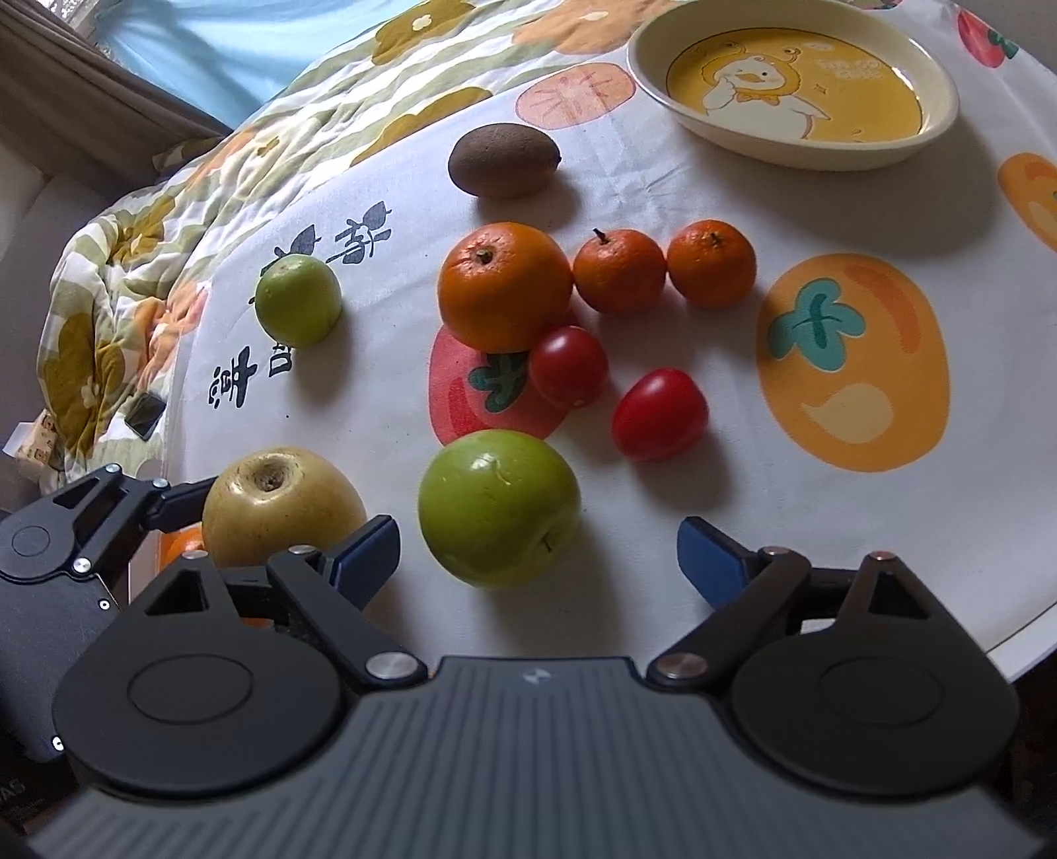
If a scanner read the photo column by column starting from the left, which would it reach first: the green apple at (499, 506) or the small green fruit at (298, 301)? the small green fruit
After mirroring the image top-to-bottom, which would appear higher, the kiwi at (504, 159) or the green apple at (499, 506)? the green apple
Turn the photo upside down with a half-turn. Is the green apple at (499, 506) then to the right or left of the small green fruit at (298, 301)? left
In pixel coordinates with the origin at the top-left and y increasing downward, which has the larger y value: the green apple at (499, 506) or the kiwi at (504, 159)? the green apple
